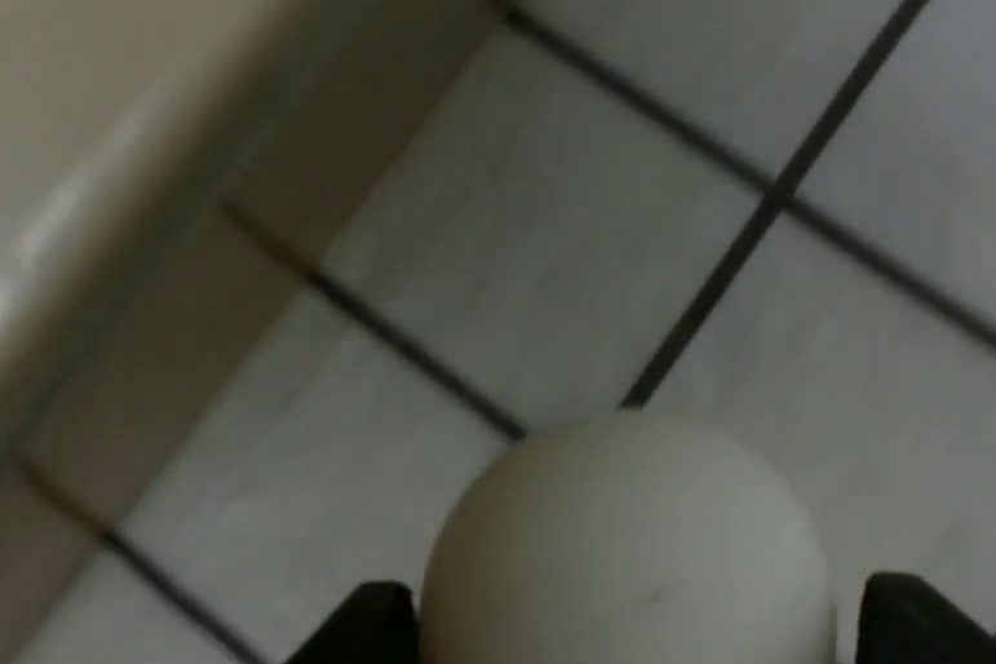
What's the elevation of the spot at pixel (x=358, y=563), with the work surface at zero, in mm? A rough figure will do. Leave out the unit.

0

